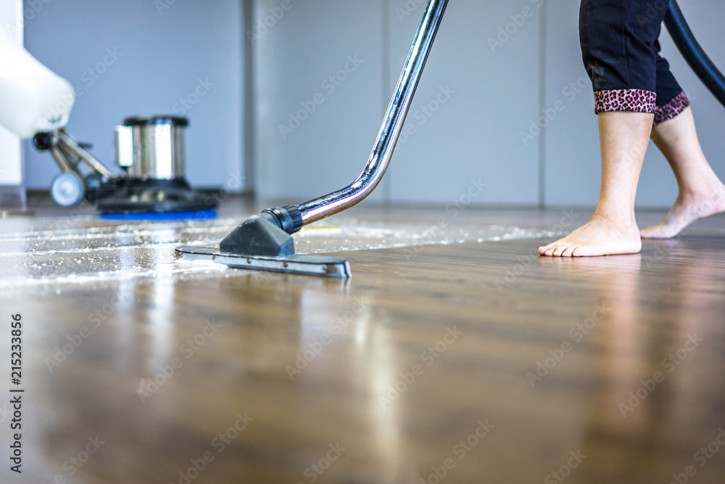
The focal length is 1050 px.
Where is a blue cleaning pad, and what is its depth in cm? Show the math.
Position in the image: (162, 215)
Edge pixels: (98, 215), (216, 214)
Apparent size = √((216 - 98)² + (215 - 214)²) = 118 px
Physical size ≈ 42.0 cm
Distance = focal length · physical size / apparent size = 1050 · 42.0 / 118 = 373.7 cm
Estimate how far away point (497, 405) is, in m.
1.232
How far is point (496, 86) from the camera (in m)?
4.967
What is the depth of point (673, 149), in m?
2.489
